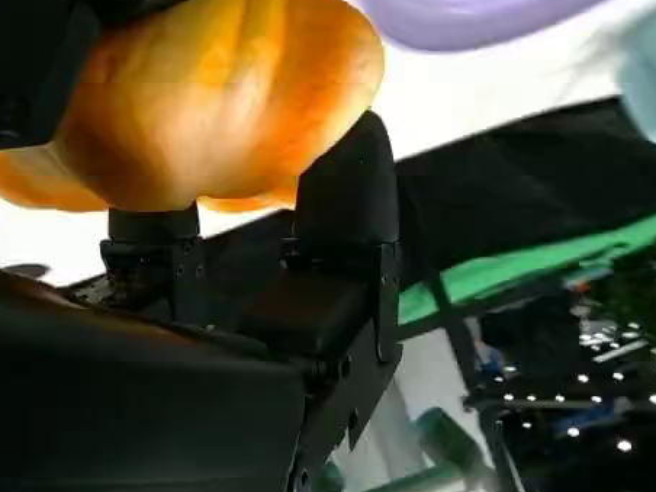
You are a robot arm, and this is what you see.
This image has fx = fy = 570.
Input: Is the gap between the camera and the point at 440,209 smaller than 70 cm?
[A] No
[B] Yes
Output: A
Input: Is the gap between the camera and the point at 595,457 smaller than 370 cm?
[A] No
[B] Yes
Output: A
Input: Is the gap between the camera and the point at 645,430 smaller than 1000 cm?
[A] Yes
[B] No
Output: A
